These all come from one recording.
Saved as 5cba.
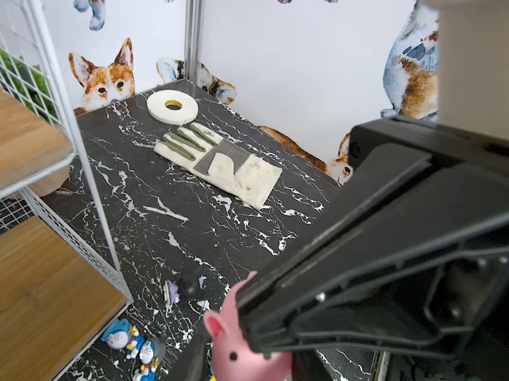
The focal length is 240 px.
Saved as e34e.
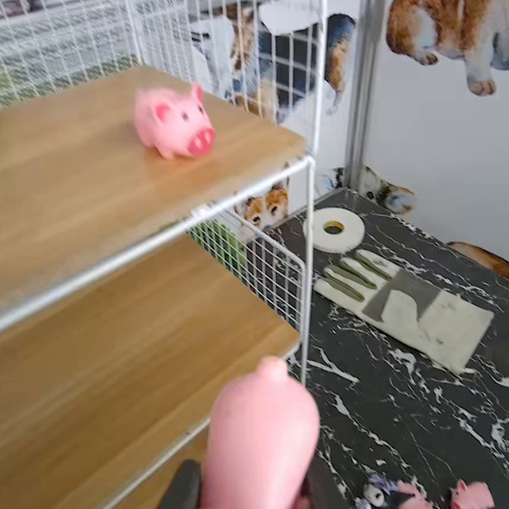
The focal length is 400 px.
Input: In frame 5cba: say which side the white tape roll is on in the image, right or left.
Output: Left.
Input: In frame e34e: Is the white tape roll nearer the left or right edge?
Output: Right.
